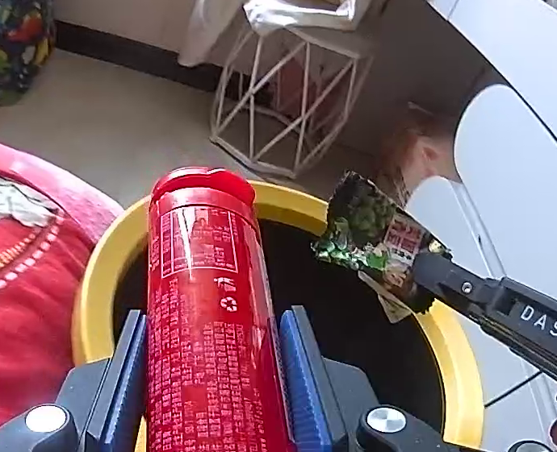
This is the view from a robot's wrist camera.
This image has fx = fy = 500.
> How far does the camera sit from point (217, 395) in centimeters?
about 9.5 centimeters
> Does this frame include the yellow-rimmed bin?
yes
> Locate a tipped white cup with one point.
This image doesn't seem to have a tipped white cup in it.
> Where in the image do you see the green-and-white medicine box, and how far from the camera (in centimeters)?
I don't see any green-and-white medicine box in this image.
> Point to a red plastic bottle, then give the depth in centimeters.
(211, 342), 10.3 centimeters
